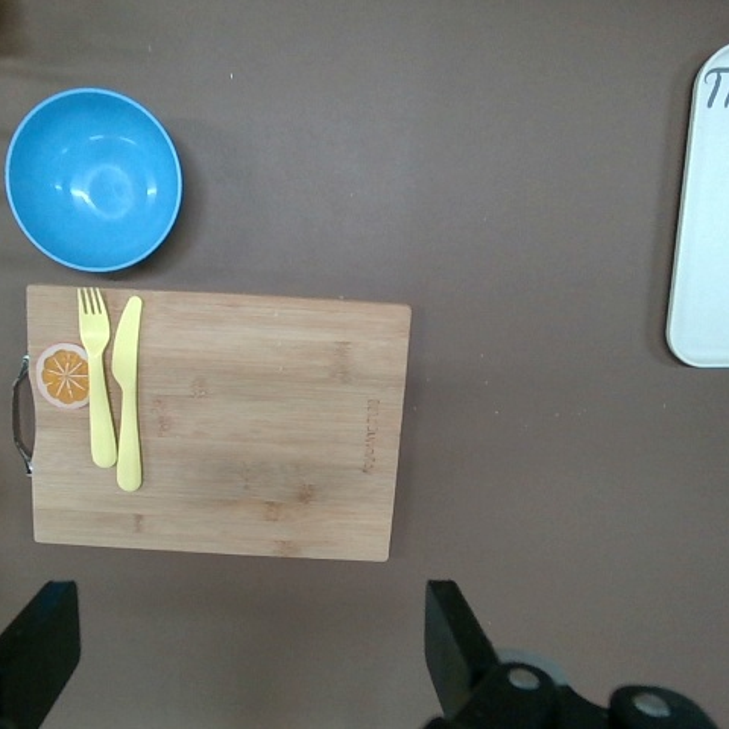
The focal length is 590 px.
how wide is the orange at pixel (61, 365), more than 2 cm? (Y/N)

Y

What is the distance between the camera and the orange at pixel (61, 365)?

Around 506 mm.

